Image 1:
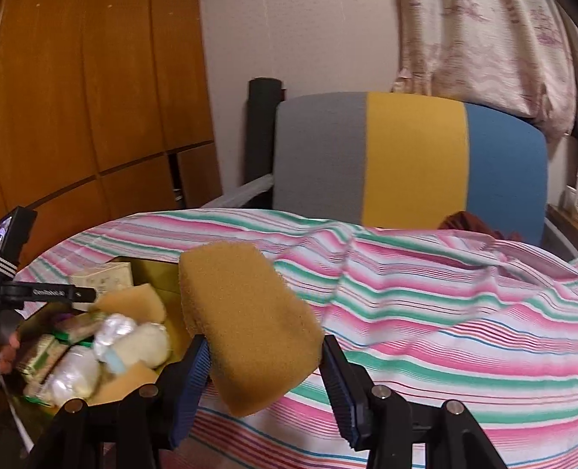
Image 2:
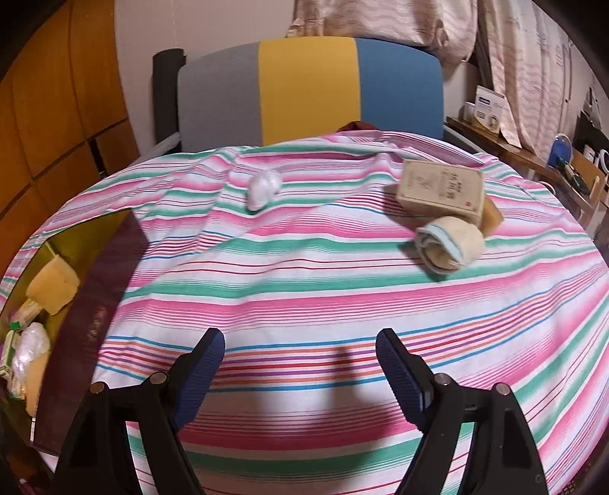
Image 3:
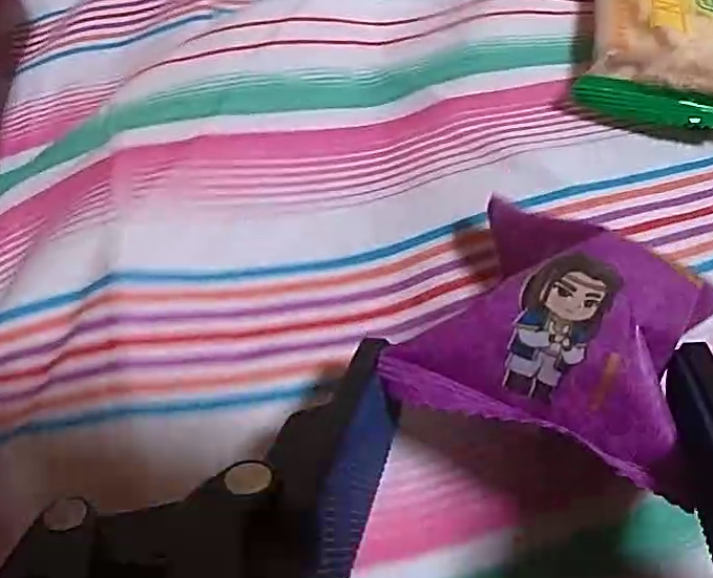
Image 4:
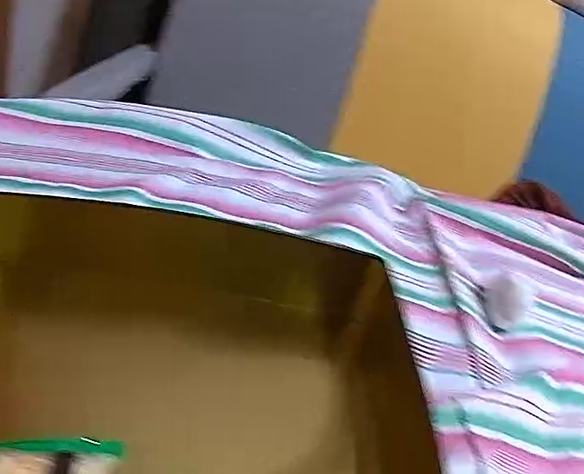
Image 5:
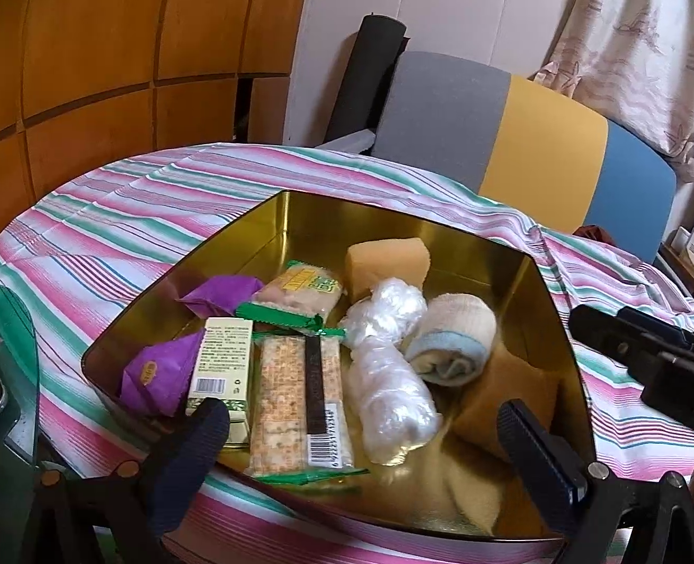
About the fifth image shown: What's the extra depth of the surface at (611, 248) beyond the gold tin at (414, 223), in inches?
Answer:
approx. 6.9 in
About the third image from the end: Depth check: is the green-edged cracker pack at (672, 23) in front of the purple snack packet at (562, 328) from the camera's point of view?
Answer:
no
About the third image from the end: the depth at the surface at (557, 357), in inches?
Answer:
approx. 4.0 in
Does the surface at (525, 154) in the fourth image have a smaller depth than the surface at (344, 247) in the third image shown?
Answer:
no
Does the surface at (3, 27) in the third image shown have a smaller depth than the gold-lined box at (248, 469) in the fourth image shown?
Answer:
yes
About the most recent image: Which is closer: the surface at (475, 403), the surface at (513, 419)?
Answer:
the surface at (513, 419)
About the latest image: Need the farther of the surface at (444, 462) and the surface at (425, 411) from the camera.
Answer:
the surface at (444, 462)
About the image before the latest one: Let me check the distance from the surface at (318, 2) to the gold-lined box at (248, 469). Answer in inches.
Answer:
approx. 36.8 in
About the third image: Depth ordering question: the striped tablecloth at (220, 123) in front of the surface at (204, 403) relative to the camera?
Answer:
no
